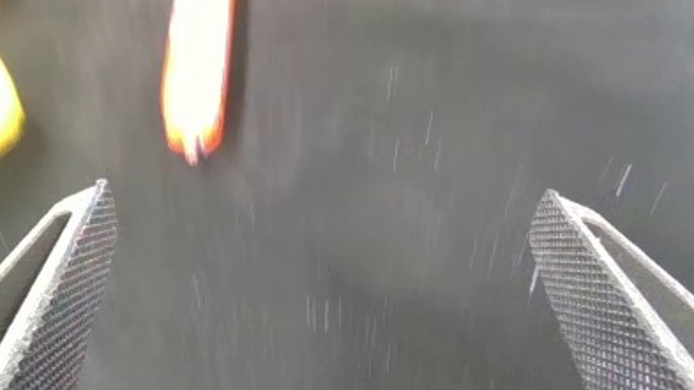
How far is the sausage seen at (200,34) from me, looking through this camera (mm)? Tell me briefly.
The depth of the sausage seen at (200,34) is 286 millimetres.

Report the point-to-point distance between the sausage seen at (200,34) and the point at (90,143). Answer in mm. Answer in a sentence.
The 3D distance between the sausage seen at (200,34) and the point at (90,143) comes to 77 millimetres.

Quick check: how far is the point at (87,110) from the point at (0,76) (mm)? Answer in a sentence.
distance from the point at (87,110) to the point at (0,76) is roughly 40 millimetres

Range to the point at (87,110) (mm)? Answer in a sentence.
The distance between the lens and the point at (87,110) is 272 millimetres.

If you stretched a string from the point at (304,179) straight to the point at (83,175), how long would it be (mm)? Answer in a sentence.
The point at (83,175) lies at a distance from the point at (304,179) of about 102 millimetres.

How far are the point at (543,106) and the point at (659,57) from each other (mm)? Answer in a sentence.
The actual distance between the point at (543,106) and the point at (659,57) is close to 76 millimetres.

